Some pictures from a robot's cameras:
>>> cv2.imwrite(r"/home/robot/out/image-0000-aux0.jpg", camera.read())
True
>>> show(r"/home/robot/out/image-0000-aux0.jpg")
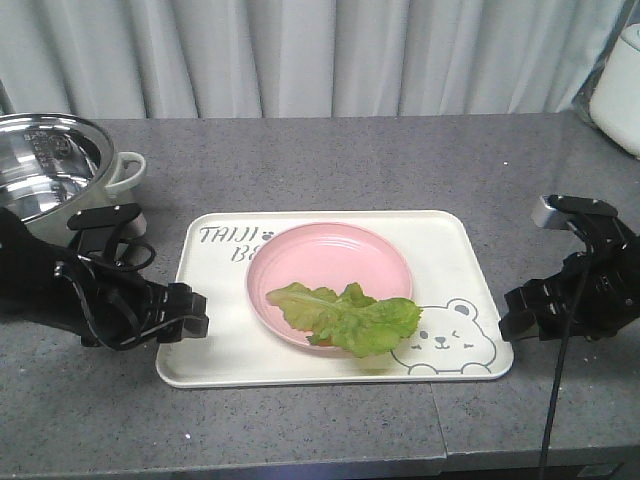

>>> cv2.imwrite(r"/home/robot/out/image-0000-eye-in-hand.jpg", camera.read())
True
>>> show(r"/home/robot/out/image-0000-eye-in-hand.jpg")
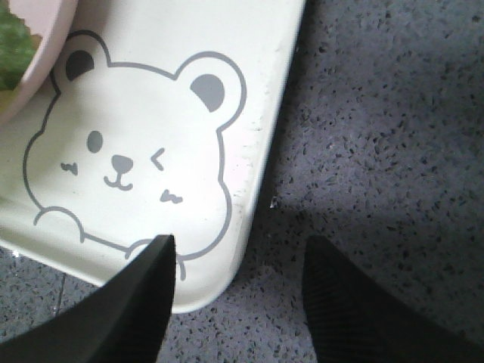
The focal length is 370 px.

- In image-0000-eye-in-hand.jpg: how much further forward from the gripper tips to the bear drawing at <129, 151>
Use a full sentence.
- Moving straight along its axis, the tool tip reaches the level of the bear drawing at <129, 151> after 6.6 cm.
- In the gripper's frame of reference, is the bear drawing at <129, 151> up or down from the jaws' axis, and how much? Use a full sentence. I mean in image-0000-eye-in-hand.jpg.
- In the gripper frame, the vertical correction needed to align with the bear drawing at <129, 151> is 1.6 cm up.
